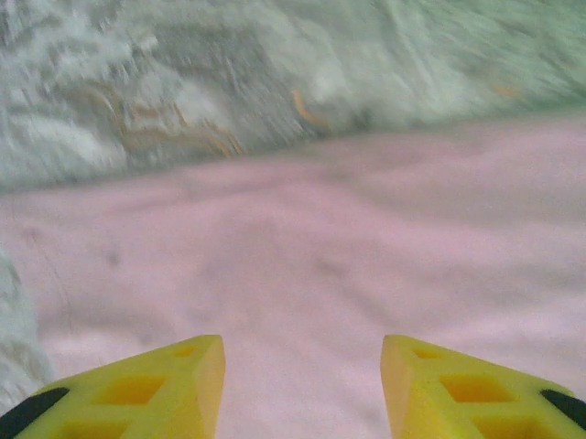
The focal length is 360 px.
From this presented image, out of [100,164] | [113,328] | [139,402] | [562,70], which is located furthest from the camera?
[113,328]

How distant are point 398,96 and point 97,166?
0.427ft

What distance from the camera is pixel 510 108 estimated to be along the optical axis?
0.438 feet

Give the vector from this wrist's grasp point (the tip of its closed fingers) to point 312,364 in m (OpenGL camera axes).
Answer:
(0.006, -0.034, -0.077)

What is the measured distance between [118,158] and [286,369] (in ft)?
0.405

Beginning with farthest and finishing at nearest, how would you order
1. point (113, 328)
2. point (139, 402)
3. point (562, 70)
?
1. point (113, 328)
2. point (562, 70)
3. point (139, 402)

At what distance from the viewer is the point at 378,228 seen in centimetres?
15.0

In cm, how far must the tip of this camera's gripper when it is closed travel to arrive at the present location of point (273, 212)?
7.2

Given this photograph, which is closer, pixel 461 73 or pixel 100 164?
pixel 461 73

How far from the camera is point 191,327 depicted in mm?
172

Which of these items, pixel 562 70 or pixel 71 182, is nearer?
pixel 562 70

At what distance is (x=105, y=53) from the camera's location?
0.471 ft

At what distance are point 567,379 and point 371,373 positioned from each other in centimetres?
8.6

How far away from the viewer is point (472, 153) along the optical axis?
139 mm

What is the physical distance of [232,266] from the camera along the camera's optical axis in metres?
0.162

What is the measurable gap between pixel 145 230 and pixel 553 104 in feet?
0.568

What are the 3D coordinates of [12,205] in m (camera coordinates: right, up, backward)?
(-0.133, 0.007, -0.165)

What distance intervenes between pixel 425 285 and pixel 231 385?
0.106 metres

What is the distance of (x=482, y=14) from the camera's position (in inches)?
4.99

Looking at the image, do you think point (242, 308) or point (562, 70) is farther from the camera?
point (242, 308)

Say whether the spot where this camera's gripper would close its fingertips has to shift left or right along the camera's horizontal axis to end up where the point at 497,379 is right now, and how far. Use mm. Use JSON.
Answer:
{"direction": "right", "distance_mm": 36}

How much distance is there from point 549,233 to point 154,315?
178mm

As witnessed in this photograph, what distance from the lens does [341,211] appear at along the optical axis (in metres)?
0.150

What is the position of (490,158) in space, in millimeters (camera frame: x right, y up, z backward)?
(75, 24, -139)

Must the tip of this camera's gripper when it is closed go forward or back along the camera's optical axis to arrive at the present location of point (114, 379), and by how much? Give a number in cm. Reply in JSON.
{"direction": "back", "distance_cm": 2.4}

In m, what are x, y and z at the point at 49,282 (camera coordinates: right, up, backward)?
(-0.121, -0.030, -0.174)

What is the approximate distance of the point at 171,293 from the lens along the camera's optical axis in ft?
0.552
